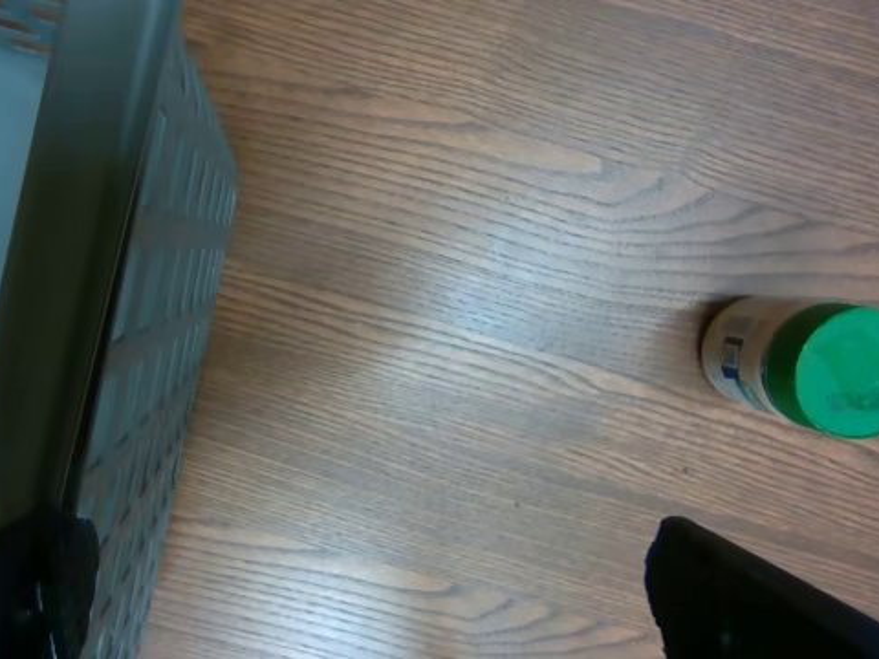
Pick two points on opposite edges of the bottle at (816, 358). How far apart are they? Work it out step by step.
Real size: about 6.2 cm
Opposite edges: (796, 422), (834, 302)
Size in pixels = sqrt((834 - 796)^2 + (422 - 302)^2) = 126 px
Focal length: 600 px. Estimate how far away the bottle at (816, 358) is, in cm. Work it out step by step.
Distance from the camera = focal length * real size / size in pixels = 600 * 6.2 / 126 = 29.5 cm
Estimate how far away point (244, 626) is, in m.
0.396
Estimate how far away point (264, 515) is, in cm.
38.6
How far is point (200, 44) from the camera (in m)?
0.351
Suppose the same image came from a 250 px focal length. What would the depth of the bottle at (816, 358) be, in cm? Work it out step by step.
Distance from the camera = focal length * real size / size in pixels = 250 * 6.2 / 126 = 12.3 cm
